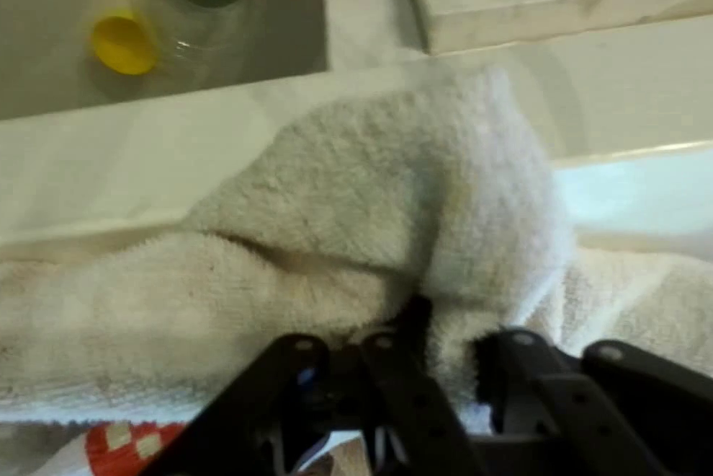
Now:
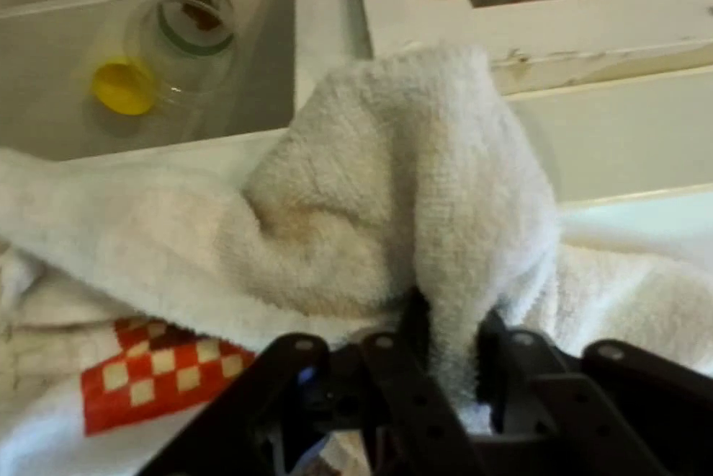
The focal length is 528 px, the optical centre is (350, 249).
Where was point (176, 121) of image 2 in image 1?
[183, 81]
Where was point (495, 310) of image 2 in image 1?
moved
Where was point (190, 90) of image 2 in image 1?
[198, 45]
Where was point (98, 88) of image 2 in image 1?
[97, 44]
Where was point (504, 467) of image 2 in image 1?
on the gripper
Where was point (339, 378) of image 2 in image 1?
on the gripper
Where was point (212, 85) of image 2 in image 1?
[222, 41]
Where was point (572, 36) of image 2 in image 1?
out of view
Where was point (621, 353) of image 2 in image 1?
on the gripper
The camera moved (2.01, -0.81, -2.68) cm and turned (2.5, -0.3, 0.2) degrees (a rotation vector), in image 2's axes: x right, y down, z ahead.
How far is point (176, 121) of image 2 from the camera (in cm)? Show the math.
In image 1: (183, 81)
Lens distortion: small
Without the rotation = (183, 81) rotated by (-2.5, 0.3, -0.2) degrees = (188, 107)
Parallax in y = 107 − 121 = -14 px
Pixels from centre = 107 − 249 = -142 px
Depth = (focal length × move down − pixels from centre × move ahead) ÷ parallax = (528 × (-0.81) − (-142) × (-2.68)) ÷ (-14) = (-427.68 − 380.56) ÷ (-14) = -808.24 ÷ (-14) = 57.7 cm
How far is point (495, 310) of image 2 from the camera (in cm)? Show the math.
In image 1: it moved, so can't triangulate
Depth ≈ 14.8 cm
